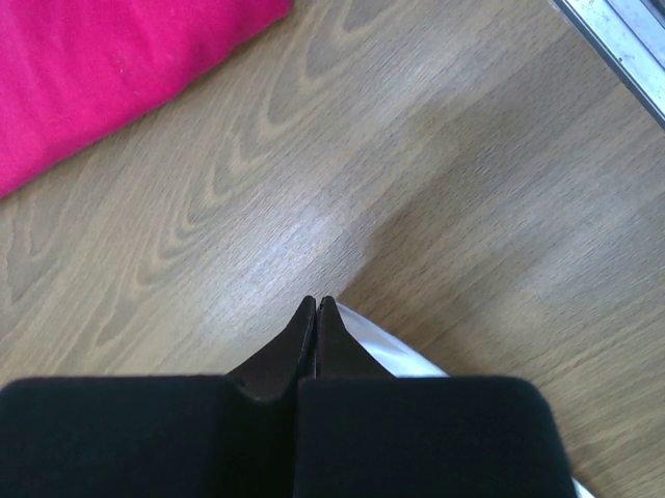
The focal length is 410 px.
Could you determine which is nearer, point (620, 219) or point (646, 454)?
point (620, 219)

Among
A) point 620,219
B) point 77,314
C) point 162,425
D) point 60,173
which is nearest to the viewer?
point 162,425

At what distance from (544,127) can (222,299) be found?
168 millimetres

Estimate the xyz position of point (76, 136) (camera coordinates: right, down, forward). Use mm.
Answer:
(-116, -52, 181)

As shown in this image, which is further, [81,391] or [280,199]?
[280,199]

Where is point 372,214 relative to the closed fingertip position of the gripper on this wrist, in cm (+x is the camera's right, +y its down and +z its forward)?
(2.3, -3.6, 3.3)

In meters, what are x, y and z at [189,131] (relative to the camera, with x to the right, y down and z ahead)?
(-0.069, -0.057, 0.191)

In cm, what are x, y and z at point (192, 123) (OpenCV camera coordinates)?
(-6.7, -6.0, 19.0)

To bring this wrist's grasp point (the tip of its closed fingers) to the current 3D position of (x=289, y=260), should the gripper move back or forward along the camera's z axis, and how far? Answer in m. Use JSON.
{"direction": "forward", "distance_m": 0.049}

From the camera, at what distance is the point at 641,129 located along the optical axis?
0.148 metres

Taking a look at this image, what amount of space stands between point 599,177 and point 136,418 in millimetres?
176

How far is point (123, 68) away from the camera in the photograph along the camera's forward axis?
164mm

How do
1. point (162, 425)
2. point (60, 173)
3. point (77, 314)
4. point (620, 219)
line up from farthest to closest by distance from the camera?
point (77, 314) > point (60, 173) > point (620, 219) > point (162, 425)

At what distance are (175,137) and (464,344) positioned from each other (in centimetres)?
16.8

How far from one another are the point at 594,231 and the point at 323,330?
123 mm

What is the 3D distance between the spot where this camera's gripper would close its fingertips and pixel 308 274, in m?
0.050

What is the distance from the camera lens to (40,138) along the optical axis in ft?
0.597

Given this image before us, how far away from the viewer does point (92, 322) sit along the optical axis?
0.241 metres

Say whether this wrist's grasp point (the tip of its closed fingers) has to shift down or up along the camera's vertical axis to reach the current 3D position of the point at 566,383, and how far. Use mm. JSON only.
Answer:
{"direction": "down", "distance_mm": 40}

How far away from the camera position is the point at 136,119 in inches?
7.73

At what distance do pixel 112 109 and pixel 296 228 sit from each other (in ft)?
0.309

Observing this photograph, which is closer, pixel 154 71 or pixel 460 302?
pixel 154 71

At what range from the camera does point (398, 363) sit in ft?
0.636

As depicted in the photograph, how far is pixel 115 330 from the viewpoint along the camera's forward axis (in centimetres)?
23.9

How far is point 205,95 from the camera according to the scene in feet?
0.606

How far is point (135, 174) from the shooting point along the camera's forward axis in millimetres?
205

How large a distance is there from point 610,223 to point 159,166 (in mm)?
202
